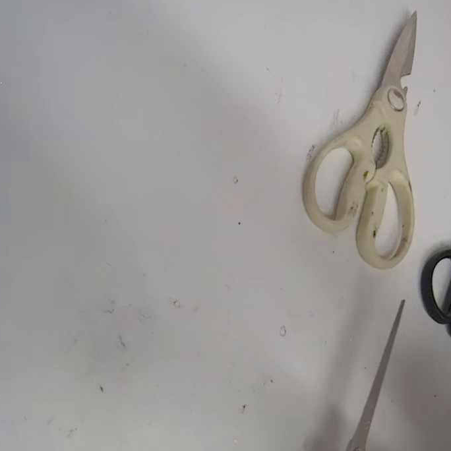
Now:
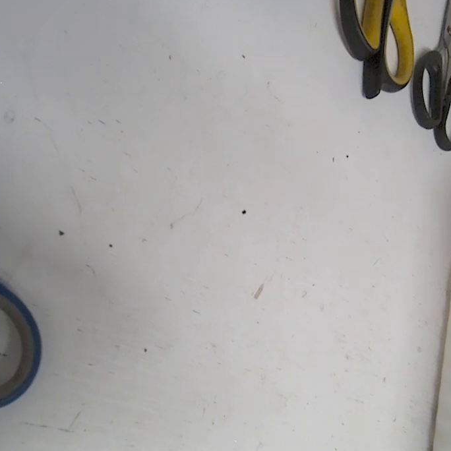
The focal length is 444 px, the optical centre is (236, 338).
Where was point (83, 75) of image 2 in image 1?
[346, 418]
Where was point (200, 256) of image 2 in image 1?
out of view
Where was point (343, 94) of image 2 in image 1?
out of view
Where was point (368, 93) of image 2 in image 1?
out of view
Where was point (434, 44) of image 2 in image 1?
out of view
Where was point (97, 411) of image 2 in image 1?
out of view
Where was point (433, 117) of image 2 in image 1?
out of view
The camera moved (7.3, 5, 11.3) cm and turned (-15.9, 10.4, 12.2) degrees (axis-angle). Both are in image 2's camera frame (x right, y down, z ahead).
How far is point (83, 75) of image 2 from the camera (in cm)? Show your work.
In image 1: (346, 418)
Lens distortion: small, but non-square pixels can throw off triangulation
Depth: about 16.2 cm
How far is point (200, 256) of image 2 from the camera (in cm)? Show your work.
In image 1: out of view, so can't triangulate
Depth: about 19.0 cm
